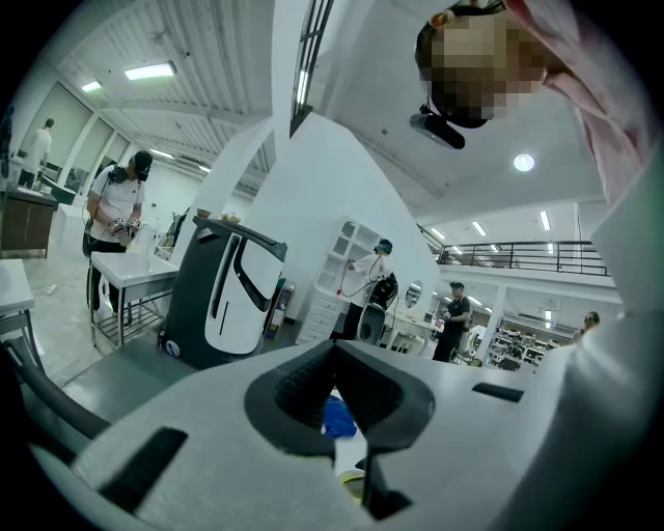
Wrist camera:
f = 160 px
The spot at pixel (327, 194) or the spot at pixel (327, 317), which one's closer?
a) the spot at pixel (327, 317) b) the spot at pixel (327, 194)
a) the spot at pixel (327, 317)
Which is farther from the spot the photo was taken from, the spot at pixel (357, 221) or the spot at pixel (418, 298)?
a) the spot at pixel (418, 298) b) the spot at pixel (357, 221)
a) the spot at pixel (418, 298)
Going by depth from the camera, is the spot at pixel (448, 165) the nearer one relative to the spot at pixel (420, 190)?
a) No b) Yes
b) Yes
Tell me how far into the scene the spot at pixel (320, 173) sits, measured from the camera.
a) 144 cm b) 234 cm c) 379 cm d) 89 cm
b) 234 cm
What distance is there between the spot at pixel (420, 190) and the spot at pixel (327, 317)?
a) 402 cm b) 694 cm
b) 694 cm
